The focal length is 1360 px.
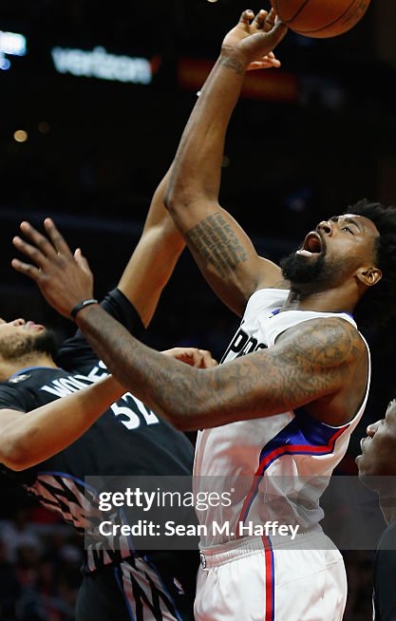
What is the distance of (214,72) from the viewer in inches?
163

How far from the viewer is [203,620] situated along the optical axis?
3.73m

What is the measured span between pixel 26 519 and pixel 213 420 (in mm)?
11593

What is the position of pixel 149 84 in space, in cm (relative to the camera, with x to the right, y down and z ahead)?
(-77, -359, 2170)

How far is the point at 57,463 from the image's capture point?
14.1ft

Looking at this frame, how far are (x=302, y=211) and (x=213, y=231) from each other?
19426 millimetres

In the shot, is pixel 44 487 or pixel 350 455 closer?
pixel 44 487

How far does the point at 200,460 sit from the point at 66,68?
697 inches

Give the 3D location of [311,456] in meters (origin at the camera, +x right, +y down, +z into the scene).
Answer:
(0.31, 0.39, 3.67)

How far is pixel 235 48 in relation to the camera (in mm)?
4130

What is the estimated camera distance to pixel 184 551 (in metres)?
4.07

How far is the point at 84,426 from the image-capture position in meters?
3.78

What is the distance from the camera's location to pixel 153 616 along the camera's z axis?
13.1 feet

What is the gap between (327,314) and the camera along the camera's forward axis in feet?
12.4

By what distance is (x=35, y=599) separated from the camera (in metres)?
13.2

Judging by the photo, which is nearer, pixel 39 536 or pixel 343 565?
pixel 343 565

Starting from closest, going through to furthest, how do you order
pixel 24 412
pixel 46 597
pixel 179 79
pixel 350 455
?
pixel 24 412
pixel 350 455
pixel 46 597
pixel 179 79

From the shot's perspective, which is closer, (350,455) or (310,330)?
(310,330)

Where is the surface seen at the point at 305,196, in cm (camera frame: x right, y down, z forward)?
(189, -201, 2407)

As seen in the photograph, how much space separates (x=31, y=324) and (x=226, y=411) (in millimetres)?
1534

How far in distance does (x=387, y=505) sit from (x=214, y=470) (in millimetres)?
487

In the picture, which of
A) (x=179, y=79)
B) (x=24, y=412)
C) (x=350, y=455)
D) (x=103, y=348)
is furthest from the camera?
(x=179, y=79)

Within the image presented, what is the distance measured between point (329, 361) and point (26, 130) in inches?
913
